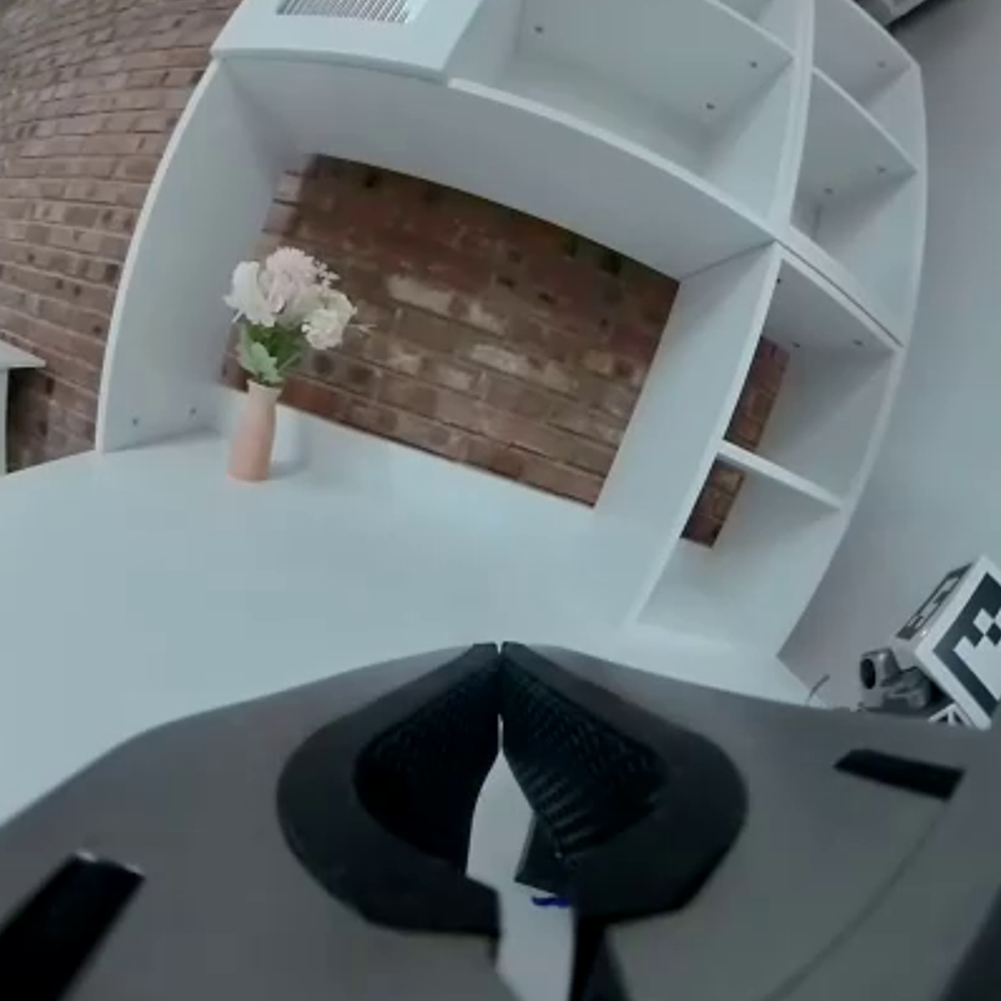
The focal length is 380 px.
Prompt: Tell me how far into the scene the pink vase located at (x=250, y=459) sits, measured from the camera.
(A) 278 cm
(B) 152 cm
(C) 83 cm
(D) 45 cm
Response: D

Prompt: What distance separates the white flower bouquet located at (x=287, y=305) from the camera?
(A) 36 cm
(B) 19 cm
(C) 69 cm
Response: A

